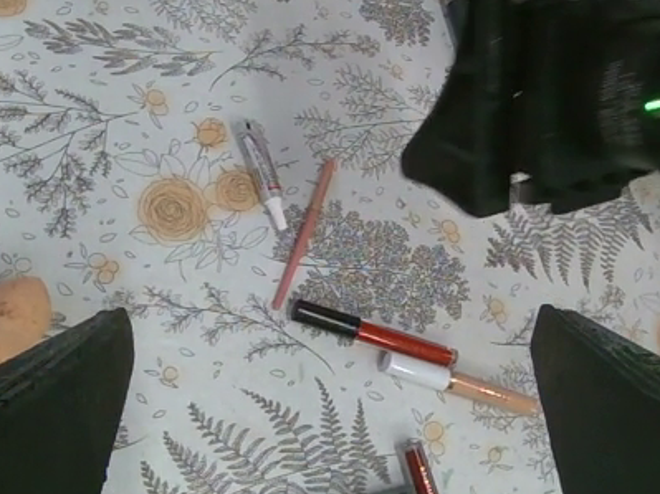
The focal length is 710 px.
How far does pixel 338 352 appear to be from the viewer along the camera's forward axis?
41.5 centimetres

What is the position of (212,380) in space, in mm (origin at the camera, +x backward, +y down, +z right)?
(-384, 72, -63)

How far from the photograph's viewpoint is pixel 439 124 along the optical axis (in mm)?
322

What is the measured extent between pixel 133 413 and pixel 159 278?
74mm

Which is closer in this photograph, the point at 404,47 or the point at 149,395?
the point at 149,395

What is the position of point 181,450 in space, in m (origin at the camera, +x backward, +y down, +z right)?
(-0.368, 0.105, -0.076)

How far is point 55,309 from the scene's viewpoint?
14.49 inches

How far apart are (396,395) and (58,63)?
0.905ft

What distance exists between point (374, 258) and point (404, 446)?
11.4cm

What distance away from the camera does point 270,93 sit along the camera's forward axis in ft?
1.492

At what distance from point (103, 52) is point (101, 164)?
73mm

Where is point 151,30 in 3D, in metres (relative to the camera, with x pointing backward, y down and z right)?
(-0.439, -0.134, -0.110)

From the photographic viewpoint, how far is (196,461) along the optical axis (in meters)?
0.369

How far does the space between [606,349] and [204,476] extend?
295 millimetres

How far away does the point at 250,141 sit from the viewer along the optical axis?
1.413 feet

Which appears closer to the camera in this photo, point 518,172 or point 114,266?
point 518,172

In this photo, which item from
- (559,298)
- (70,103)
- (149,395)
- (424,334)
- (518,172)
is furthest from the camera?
(559,298)

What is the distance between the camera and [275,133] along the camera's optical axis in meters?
0.447

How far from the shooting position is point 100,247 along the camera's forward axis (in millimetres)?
386

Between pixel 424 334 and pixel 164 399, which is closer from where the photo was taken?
pixel 164 399

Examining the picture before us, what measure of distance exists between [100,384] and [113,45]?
1.120ft

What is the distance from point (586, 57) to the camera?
0.859ft

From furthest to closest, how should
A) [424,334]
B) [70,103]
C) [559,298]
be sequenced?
[559,298] > [424,334] > [70,103]
